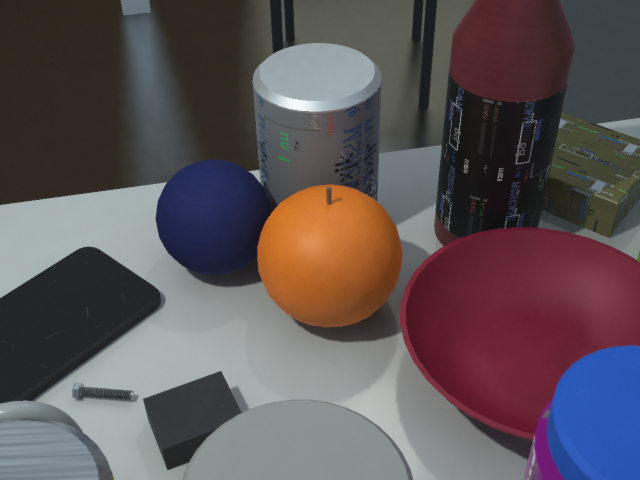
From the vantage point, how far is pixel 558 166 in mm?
537

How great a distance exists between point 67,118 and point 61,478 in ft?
6.73

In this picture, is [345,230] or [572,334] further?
[572,334]

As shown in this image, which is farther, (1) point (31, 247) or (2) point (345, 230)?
(1) point (31, 247)

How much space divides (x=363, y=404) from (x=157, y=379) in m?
0.11

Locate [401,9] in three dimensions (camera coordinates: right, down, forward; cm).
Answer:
(26.1, -73.7, 265.3)

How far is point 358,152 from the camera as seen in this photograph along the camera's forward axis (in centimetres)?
47.6

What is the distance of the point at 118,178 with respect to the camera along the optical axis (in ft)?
6.54

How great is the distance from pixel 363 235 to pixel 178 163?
1.66m

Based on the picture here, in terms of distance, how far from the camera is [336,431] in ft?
0.97

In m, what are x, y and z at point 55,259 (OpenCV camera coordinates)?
(-0.166, 0.012, 0.520)

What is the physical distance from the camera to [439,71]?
2353 millimetres

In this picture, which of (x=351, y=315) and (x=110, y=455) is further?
(x=351, y=315)

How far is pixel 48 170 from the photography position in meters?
2.02

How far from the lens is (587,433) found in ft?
0.80

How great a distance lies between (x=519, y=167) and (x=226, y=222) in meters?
0.17

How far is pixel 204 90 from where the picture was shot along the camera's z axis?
2.29 meters
